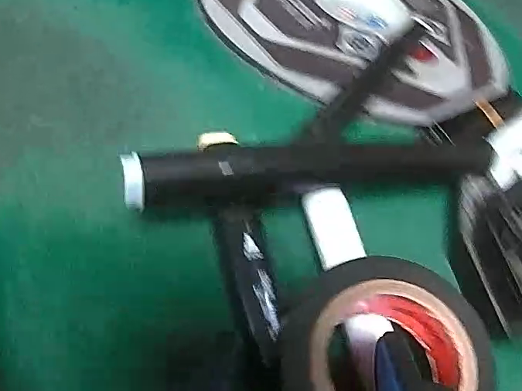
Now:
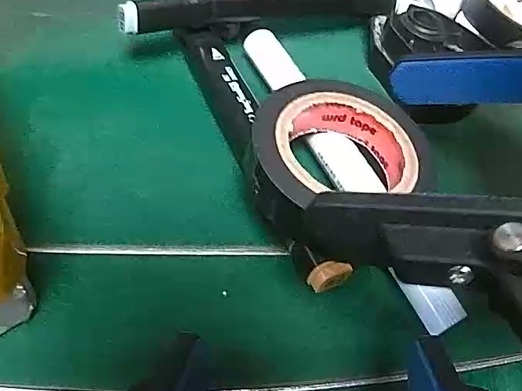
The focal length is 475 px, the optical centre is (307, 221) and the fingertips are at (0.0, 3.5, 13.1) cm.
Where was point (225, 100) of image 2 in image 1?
[253, 318]
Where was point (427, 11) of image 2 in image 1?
out of view
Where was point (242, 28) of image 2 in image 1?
[290, 193]
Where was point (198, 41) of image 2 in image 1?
[227, 216]
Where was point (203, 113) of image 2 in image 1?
[228, 332]
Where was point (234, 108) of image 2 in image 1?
[263, 330]
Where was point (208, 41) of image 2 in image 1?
[240, 219]
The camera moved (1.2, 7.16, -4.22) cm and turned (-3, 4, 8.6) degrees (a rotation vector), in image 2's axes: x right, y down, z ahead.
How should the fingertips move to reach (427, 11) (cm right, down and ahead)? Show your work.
Match in image 1: out of view, so can't triangulate
Estimated depth: about 21.1 cm
Right of the camera: about 5.9 cm
Down from the camera: about -10.3 cm
From the fingertips = (right, down, depth) - fingertips = (5.9, -10.3, 21.1) - (0.0, 3.5, 13.1) = (5.9, -13.8, 8.0) cm
Between the fingers? no
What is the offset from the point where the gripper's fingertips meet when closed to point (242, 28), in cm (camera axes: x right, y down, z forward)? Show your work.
Match in image 1: (290, 193)
Lens distortion: too large to triangulate
Estimated depth: about 20.1 cm
Right of the camera: about -2.9 cm
Down from the camera: about -8.7 cm
From the fingertips = (right, down, depth) - fingertips = (-2.9, -8.7, 20.1) - (0.0, 3.5, 13.1) = (-2.9, -12.2, 7.0) cm
Between the fingers? no
